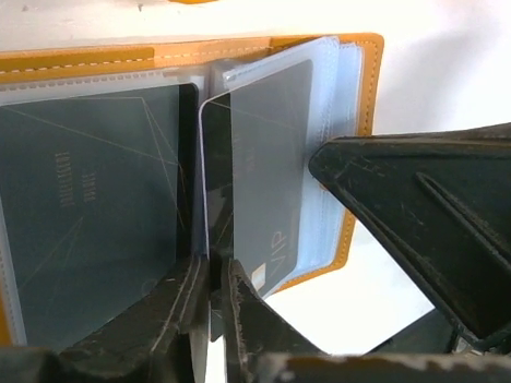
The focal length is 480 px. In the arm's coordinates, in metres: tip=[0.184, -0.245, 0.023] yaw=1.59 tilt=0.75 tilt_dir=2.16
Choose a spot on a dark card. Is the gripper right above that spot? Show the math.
Dark card: at (218, 175)
Where the gripper would land: (186, 243)
Offset right in the picture ≈ 0.008 m
Offset up in the picture ≈ 0.027 m
Picture right, in the arm's axes = (cos(yaw), sin(yaw)) = (cos(1.59), sin(1.59)) = (-0.019, 1.000)
Picture up, in the arm's axes = (-sin(yaw), cos(yaw)) = (-1.000, -0.019)
Move = offset right * picture right + offset up * picture up = 0.008 * (-0.019, 1.000) + 0.027 * (-1.000, -0.019) = (-0.027, 0.007) m
Target = tip + move = (0.184, -0.245) + (-0.027, 0.007) = (0.157, -0.238) m
Length of the move = sqrt((-0.027)^2 + 0.007^2) = 0.028 m
Lined up (within 0.02 m)? 0.028 >= 0.02, so no
